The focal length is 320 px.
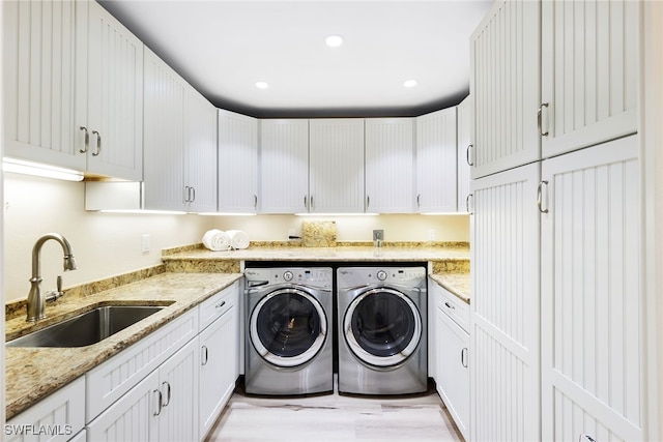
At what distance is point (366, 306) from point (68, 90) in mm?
2147

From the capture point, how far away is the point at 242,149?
3.02 metres

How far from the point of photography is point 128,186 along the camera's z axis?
1753 mm

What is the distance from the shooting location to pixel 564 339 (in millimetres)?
979

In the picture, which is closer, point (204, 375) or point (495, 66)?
point (495, 66)

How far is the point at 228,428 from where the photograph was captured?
6.81ft

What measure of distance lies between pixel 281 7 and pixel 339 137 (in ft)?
4.85

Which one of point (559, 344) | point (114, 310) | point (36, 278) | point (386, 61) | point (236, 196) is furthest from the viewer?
point (236, 196)

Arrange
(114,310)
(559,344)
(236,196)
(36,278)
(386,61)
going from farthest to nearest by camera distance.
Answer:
1. (236,196)
2. (386,61)
3. (114,310)
4. (36,278)
5. (559,344)

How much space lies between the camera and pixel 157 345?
134 cm

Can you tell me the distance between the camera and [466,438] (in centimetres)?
176

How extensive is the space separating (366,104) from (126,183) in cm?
211

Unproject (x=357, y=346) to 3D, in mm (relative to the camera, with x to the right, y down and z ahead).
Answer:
(204, 966, 2453)

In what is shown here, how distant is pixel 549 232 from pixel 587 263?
18 cm

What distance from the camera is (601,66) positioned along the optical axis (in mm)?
820

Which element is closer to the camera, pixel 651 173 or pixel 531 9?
pixel 651 173

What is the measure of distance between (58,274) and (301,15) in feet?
6.07

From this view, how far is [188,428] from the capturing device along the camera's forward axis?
1.60 meters

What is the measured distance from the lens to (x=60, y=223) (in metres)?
1.60

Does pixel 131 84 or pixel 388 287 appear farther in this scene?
pixel 388 287

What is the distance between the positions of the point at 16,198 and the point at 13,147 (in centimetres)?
49

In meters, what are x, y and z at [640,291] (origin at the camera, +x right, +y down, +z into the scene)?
(0.68, 0.16, 0.70)

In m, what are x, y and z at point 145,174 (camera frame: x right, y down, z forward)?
(-1.04, -0.26, 1.79)
